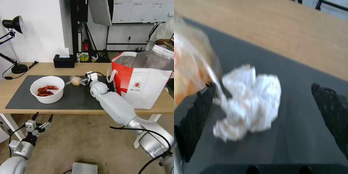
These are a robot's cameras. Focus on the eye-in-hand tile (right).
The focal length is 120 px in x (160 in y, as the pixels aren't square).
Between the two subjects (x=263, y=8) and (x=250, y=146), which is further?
(x=263, y=8)

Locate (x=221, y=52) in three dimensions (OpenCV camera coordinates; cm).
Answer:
(-7.2, -4.8, 21.2)

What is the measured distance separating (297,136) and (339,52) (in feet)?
0.723

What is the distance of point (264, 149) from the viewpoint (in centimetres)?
13.5

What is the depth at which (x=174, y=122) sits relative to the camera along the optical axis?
68 millimetres

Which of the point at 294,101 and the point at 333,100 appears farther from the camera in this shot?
the point at 294,101

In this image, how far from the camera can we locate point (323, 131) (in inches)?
6.35

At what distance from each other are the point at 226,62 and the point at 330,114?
0.160 m

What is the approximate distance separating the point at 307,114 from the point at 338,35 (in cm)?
25.8

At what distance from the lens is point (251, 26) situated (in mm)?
297

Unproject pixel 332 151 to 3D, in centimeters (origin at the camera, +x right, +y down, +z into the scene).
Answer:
(8.7, 5.9, 14.8)

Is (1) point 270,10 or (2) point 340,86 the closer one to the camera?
(2) point 340,86

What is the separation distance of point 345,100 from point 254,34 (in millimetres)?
224

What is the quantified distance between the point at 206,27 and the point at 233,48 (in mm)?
82

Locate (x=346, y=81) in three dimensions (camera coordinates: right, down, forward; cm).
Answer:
(16.1, -0.8, 23.0)

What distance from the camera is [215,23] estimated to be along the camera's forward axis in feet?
0.932

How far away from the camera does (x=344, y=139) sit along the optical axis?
8.7 cm

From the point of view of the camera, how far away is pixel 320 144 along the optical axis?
150 millimetres

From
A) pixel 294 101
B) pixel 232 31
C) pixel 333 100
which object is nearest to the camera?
pixel 333 100

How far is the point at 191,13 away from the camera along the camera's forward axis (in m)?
0.293

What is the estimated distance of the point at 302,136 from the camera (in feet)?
0.501

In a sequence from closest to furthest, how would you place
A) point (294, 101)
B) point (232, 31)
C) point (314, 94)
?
point (314, 94) → point (294, 101) → point (232, 31)

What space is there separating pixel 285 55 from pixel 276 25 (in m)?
0.105
